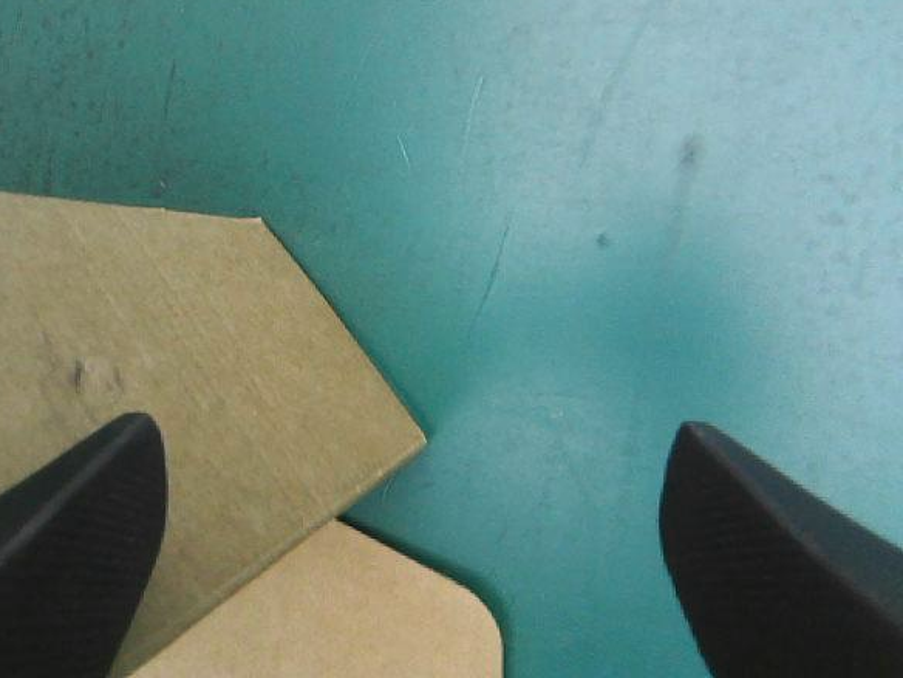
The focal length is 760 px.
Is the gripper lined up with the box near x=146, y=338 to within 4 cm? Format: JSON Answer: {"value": false}
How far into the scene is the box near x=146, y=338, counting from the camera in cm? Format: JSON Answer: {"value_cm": 18.2}
